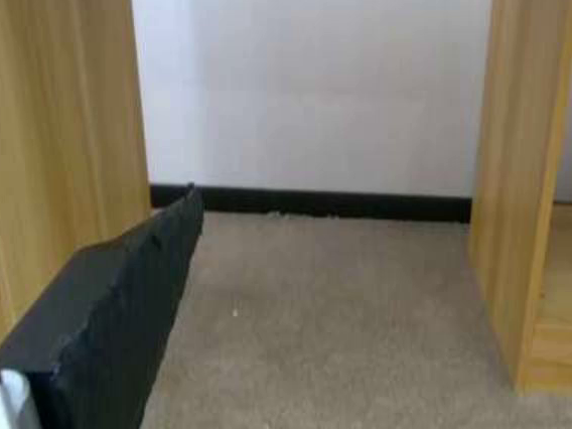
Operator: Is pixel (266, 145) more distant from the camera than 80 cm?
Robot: Yes
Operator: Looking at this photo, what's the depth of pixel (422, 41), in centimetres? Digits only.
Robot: 104.0
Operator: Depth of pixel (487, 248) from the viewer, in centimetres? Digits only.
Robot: 86.2
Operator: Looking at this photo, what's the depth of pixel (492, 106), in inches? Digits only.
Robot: 33.9
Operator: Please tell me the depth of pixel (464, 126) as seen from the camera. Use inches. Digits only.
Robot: 42.3
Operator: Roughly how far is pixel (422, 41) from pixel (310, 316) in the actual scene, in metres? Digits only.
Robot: 0.522
